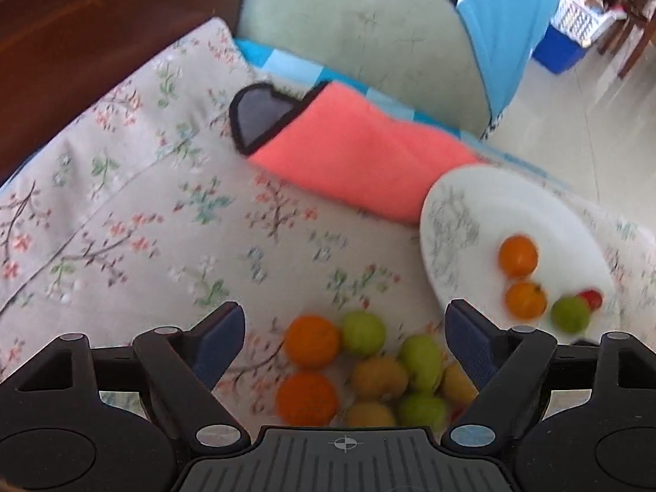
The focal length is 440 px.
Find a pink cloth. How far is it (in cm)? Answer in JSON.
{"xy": [341, 150], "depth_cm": 33.1}
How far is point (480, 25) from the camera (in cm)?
39.0
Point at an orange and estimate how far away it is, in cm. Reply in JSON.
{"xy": [305, 397], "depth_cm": 20.2}
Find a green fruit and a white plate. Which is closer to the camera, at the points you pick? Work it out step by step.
Green fruit: at (364, 331), depth ≈ 23.4 cm
White plate: at (477, 205), depth ≈ 35.6 cm
Comparison: 23.4 < 35.6
Closer: green fruit
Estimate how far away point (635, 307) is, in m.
0.363
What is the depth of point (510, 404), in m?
0.067
